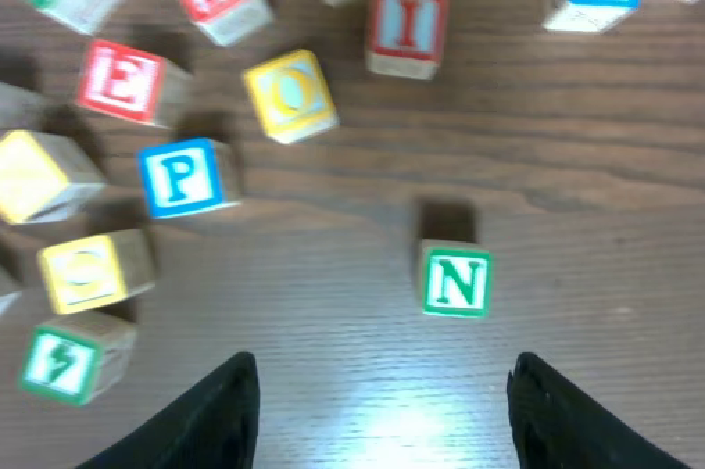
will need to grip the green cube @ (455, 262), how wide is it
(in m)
0.031 meters

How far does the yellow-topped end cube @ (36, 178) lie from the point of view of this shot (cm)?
19.0 centimeters

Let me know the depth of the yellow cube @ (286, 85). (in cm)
19.0 centimeters

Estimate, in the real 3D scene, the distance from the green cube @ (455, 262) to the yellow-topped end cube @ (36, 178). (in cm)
18.3 centimeters

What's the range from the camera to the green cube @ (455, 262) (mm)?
197 millimeters

